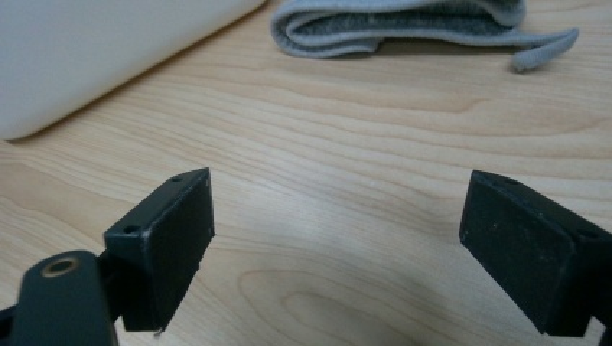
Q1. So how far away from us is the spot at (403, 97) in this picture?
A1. approx. 17.6 centimetres

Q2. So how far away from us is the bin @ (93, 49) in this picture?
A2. approx. 19.8 centimetres

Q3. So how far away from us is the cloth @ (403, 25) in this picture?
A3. approx. 17.6 centimetres

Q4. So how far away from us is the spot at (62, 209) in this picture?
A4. approx. 17.5 centimetres

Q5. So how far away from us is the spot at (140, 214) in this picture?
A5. approx. 7.0 centimetres

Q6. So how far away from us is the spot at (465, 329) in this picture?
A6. approx. 11.0 centimetres

